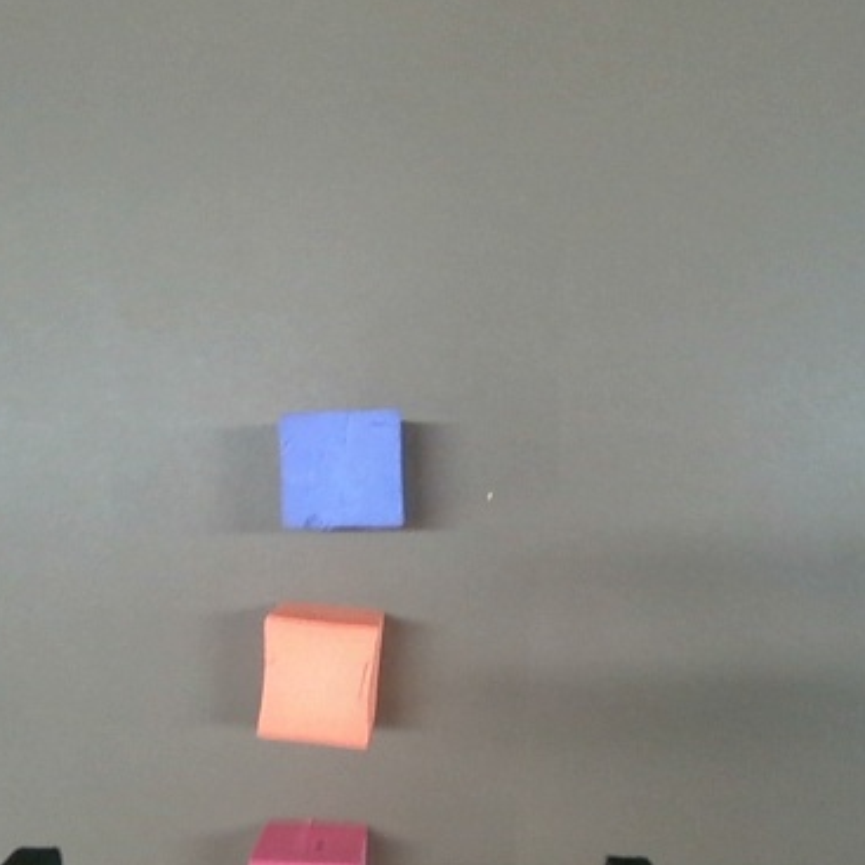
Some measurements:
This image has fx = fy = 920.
**What's the depth to the orange block? [inches] Digits only.**
18.9

**What's the depth to the purple cube at 340,456? [inches] Digits only.**
18.3

**In the real world, how wide is the purple cube at 340,456? [inches] Digits only.**
2.4

